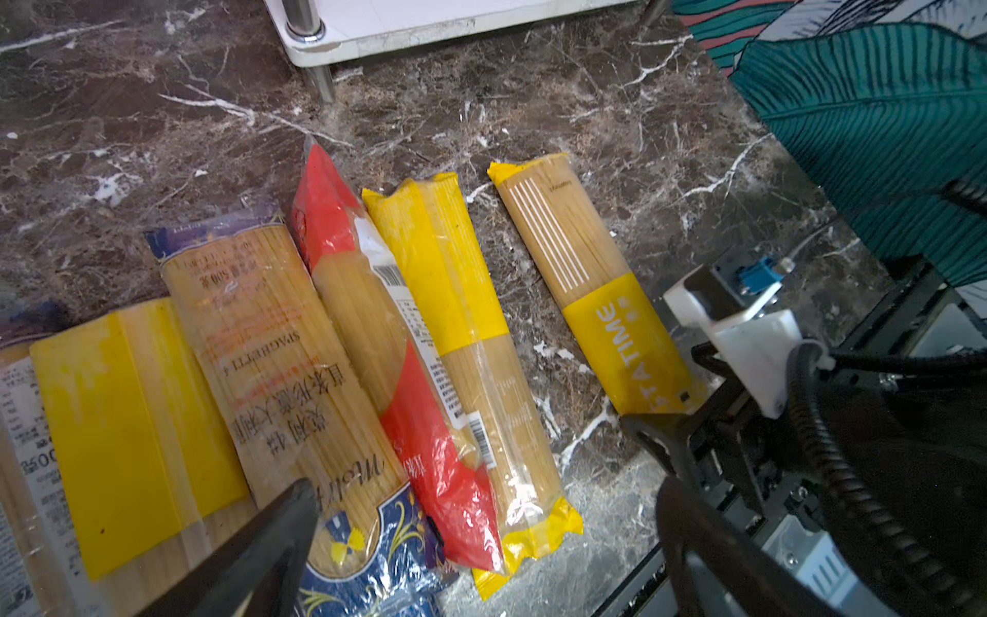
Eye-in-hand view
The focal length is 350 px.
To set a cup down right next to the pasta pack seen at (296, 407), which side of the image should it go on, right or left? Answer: Left.
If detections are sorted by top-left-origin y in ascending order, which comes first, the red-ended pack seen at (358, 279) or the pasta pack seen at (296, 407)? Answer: The red-ended pack.
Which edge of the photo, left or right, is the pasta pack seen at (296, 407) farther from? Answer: Right.
